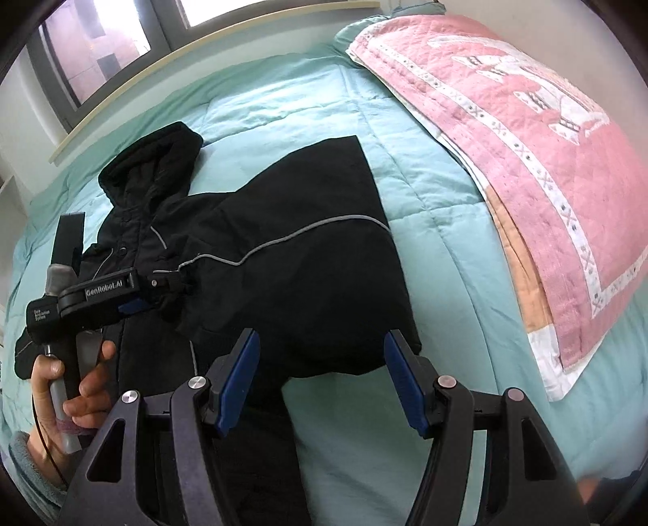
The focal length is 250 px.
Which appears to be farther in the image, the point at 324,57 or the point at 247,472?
the point at 324,57

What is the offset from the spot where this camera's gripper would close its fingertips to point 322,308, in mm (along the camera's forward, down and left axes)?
(42, -10, 1)

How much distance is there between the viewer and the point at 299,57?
1.657 ft

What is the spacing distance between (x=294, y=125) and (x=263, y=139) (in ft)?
0.210

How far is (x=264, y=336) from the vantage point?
0.181 meters

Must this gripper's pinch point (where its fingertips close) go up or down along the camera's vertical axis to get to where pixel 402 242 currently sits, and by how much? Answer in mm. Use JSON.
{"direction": "up", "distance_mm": 63}

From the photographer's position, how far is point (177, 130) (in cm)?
33.9

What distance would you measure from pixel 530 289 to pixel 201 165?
0.544 metres

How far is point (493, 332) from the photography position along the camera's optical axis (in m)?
0.181

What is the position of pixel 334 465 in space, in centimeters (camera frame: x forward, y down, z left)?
(15.3, 15.6, -0.9)

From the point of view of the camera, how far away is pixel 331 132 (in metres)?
0.371

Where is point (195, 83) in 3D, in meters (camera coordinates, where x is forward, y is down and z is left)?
(0.531, -0.575, 0.395)

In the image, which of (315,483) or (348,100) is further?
(348,100)

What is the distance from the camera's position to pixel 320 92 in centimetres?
45.4

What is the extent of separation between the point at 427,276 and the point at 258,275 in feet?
0.502

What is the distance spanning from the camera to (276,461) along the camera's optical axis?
0.155 m

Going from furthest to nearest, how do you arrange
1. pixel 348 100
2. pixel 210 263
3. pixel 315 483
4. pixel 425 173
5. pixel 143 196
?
pixel 348 100, pixel 143 196, pixel 425 173, pixel 210 263, pixel 315 483

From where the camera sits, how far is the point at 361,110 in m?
0.396

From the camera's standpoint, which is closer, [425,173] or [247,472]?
[247,472]

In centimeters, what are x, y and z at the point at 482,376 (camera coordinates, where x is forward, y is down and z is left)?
(16.7, 9.2, -13.7)

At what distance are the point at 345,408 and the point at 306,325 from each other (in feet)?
0.259

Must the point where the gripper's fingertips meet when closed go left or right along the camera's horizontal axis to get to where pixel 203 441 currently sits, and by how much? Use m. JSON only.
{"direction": "left", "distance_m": 0.033}

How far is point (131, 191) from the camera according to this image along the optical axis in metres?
0.367

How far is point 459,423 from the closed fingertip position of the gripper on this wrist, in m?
0.086

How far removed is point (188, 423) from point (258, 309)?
0.133 metres

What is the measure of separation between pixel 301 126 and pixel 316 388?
1.367ft

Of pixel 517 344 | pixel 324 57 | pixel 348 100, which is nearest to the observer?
pixel 517 344
